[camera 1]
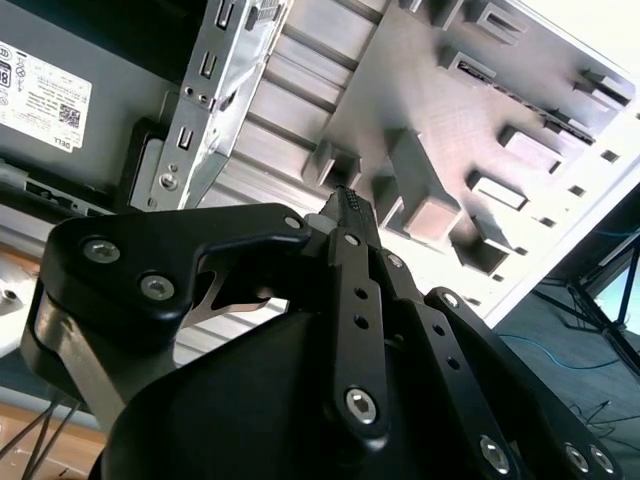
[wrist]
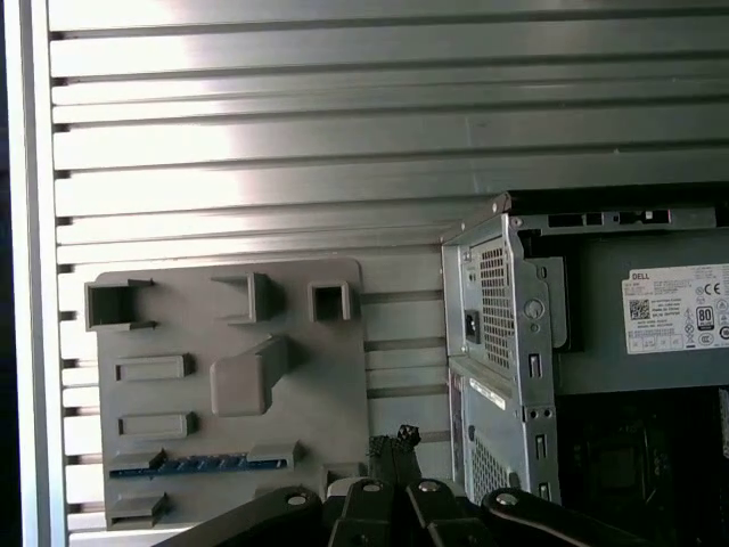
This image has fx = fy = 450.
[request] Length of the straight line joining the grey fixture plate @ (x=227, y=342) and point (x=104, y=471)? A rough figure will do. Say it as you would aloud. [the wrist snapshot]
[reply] fifteen centimetres
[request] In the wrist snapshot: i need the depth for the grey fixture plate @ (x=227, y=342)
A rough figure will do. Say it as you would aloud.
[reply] thirty-seven centimetres
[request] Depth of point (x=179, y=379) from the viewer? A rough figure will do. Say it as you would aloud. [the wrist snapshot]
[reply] thirty-seven centimetres
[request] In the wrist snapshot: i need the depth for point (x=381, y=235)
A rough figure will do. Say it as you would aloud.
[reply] thirty-eight centimetres
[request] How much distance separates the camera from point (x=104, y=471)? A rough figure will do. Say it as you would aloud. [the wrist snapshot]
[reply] thirty-seven centimetres
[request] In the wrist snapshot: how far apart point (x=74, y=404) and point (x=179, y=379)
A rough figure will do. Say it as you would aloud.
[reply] nine centimetres
